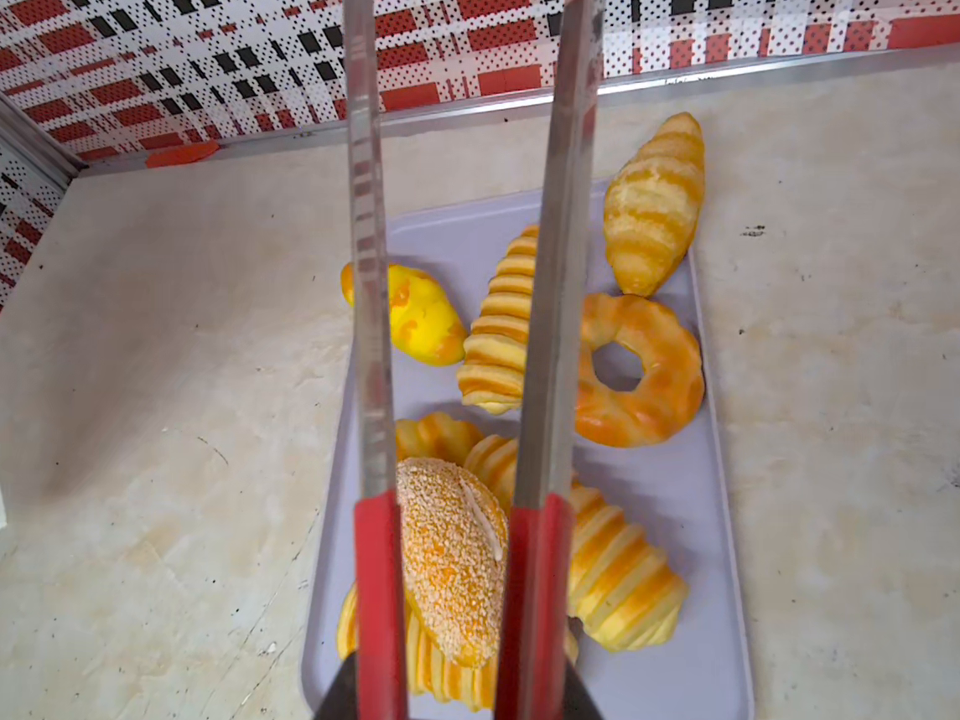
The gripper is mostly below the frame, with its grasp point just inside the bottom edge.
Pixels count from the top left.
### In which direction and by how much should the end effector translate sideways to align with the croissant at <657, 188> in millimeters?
right by 144

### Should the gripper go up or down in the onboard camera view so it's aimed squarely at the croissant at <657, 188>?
up

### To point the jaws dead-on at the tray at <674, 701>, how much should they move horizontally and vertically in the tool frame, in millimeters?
right by 121 and down by 199

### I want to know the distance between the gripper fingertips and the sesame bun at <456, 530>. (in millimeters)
198

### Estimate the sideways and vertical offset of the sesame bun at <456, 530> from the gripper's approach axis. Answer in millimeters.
right by 4 and down by 112

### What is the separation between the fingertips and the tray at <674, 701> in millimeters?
269

